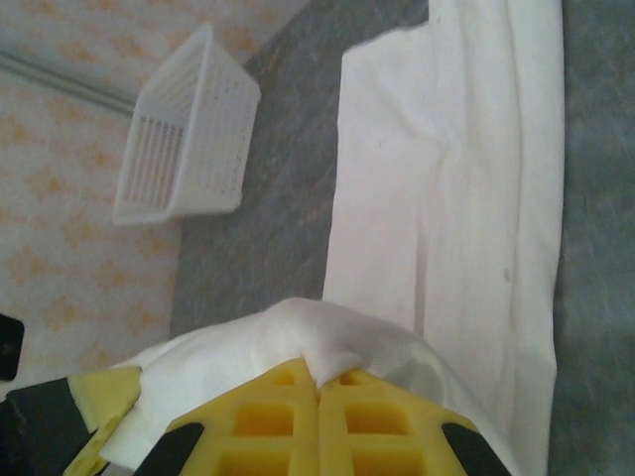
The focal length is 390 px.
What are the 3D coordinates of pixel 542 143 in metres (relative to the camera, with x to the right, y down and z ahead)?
(0.142, -0.059, 0.247)

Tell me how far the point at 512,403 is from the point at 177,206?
39.7 centimetres

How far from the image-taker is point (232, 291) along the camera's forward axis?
1.709 ft

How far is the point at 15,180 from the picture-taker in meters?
0.626

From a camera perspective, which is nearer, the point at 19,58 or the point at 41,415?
the point at 41,415

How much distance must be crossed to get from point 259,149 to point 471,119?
0.322 metres

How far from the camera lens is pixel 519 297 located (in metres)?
0.240

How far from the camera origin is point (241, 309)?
1.626ft

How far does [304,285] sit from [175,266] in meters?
0.461

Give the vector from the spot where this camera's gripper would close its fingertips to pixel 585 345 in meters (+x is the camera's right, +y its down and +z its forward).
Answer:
(0.143, 0.025, 0.116)

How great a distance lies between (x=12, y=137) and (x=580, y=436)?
0.823m

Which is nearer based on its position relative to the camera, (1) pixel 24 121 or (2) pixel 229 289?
(2) pixel 229 289

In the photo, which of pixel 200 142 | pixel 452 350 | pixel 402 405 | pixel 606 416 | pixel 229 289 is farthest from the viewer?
pixel 229 289

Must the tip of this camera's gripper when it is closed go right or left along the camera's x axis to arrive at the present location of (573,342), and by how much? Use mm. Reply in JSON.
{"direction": "right", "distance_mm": 140}

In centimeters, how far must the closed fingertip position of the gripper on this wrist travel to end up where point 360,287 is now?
25.4

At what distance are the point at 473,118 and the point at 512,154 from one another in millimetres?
46

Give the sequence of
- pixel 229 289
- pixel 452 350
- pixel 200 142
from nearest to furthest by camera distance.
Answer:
pixel 452 350, pixel 200 142, pixel 229 289

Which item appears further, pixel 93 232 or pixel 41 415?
pixel 93 232

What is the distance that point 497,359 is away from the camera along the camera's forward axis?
0.242 m

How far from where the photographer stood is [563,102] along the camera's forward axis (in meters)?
0.243

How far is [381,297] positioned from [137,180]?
579 mm

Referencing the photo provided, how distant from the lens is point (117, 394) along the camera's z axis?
0.733 feet

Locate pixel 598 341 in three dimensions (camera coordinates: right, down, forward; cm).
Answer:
(14.8, 5.7, 20.5)

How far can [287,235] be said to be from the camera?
448 millimetres

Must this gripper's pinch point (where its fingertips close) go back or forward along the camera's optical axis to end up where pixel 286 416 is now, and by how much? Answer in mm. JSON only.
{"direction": "back", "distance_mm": 22}

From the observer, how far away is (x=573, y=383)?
0.210 meters

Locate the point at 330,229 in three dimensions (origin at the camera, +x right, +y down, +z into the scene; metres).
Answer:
(0.009, -0.005, 0.390)
